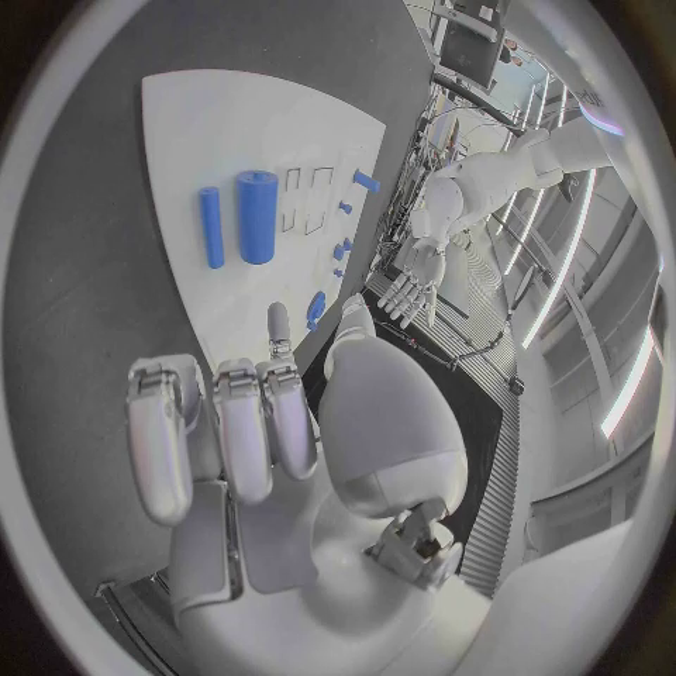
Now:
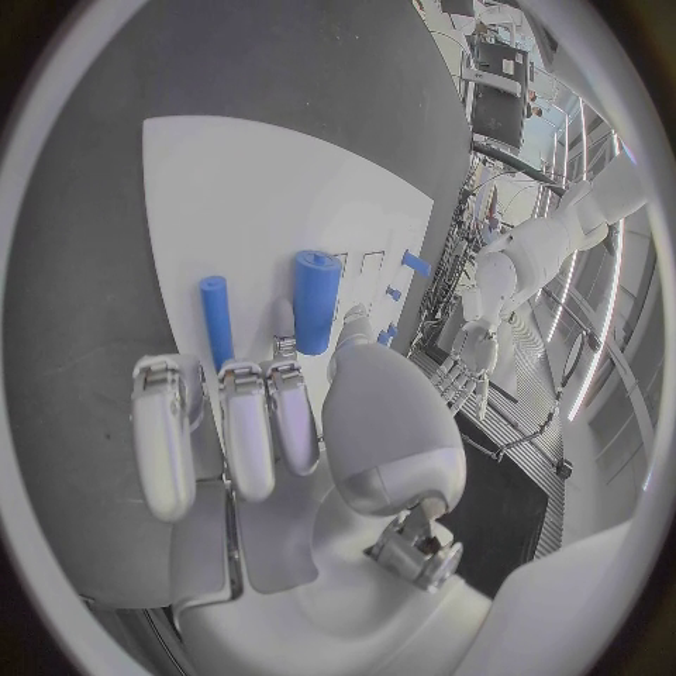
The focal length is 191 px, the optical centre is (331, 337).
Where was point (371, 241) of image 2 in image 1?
[321, 159]
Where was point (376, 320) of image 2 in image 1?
[330, 234]
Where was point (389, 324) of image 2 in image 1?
[344, 239]
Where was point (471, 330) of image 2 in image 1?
[421, 248]
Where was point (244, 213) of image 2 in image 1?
[215, 140]
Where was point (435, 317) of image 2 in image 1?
[393, 239]
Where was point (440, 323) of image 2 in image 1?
[397, 245]
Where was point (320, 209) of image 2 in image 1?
[275, 133]
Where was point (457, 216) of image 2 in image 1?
[413, 142]
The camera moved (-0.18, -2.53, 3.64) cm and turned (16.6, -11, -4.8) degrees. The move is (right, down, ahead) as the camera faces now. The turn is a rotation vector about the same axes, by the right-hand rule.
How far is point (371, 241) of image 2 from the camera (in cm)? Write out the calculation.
Match in image 1: (321, 159)
Lens distortion: too large to triangulate
Estimated depth ≈ 18.9 cm
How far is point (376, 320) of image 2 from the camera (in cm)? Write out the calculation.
Match in image 1: (330, 234)
Lens distortion: too large to triangulate
Estimated depth ≈ 28.7 cm
